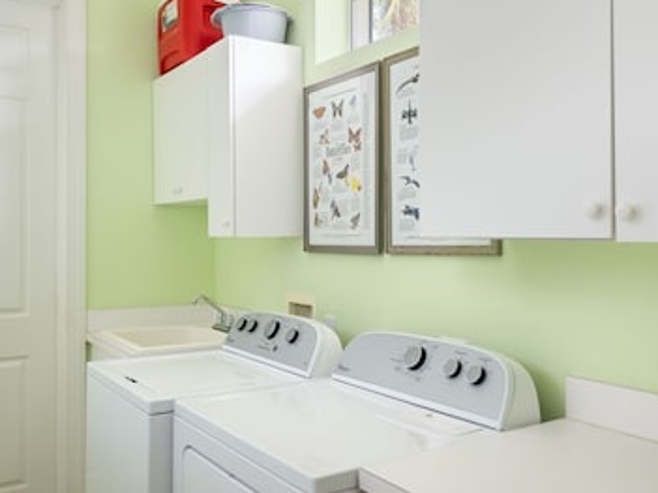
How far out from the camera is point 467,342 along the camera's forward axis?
176 cm

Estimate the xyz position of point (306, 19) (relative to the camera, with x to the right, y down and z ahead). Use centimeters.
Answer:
(-8, -85, 251)

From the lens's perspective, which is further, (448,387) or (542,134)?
(448,387)

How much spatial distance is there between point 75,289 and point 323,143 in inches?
53.5

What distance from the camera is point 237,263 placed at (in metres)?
3.09

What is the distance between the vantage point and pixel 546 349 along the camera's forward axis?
1566 millimetres

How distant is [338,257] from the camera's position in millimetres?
2341

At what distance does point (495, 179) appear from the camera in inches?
49.5

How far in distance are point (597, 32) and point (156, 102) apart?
7.86 feet

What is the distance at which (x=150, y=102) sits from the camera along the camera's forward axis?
3.17 meters

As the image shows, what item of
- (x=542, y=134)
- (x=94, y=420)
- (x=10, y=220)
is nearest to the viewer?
(x=542, y=134)

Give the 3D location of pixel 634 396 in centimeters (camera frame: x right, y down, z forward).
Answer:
(65, 32, 135)

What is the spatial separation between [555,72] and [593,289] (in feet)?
1.81

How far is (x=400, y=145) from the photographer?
6.50 ft

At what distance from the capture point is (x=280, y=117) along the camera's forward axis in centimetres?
246

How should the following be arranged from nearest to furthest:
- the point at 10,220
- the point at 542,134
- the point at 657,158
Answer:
the point at 657,158
the point at 542,134
the point at 10,220

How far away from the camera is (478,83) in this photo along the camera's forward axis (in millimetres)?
1295

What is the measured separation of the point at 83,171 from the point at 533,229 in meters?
2.31

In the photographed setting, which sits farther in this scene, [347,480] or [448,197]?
[448,197]

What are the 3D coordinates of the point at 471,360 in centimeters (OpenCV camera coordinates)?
(34, 27, 154)

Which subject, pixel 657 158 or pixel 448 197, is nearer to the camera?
pixel 657 158

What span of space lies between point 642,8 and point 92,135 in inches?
99.2

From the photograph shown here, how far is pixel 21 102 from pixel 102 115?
0.32 m
